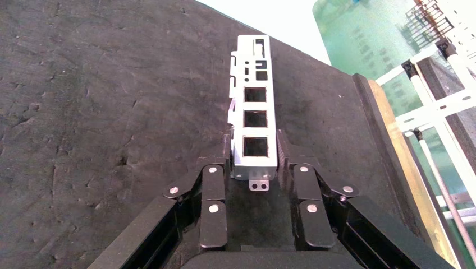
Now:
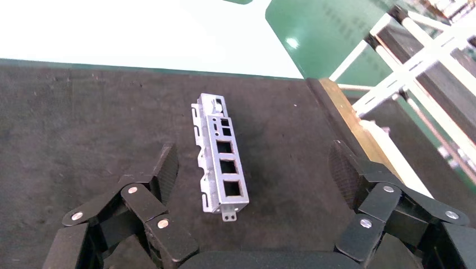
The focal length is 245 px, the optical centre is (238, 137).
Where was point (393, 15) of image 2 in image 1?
[441, 48]
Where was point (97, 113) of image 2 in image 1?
[127, 21]
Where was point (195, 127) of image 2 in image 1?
[231, 77]
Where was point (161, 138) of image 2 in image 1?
[194, 76]
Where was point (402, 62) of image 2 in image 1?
[436, 98]
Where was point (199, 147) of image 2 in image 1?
[232, 100]
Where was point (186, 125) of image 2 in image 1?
[223, 73]
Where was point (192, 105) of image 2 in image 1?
[233, 53]
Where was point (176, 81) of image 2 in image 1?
[223, 23]
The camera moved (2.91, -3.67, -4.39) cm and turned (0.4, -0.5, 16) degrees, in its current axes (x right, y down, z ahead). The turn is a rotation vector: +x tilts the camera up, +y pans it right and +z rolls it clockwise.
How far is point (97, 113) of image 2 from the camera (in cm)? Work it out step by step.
Same point in image 1: (127, 21)
Lens distortion: small
With the camera's turn undone = (127, 21) rotated by (-0.4, 0.5, -16) degrees = (103, 58)
Shift in y = 58 - 113 = -55 px
Pixels from centre = 58 - 137 = -79 px
Depth = (focal length * move down - pixels from centre * move ahead) / shift = (245 * (-3.67) - (-79) * (-4.39)) / (-55) = (-899.15 - 346.81) / (-55) = -1245.96 / (-55) = 22.7 cm
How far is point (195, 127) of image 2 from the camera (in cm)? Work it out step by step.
Same point in image 1: (231, 77)
Lens distortion: small
With the camera's turn undone = (231, 77) rotated by (-0.4, 0.5, -16) degrees = (217, 83)
Shift in y = 83 - 127 = -44 px
Pixels from centre = 83 - 137 = -54 px
Depth = (focal length * move down - pixels from centre * move ahead) / shift = (245 * (-3.67) - (-54) * (-4.39)) / (-44) = (-899.15 - 237.06) / (-44) = -1136.21 / (-44) = 25.8 cm
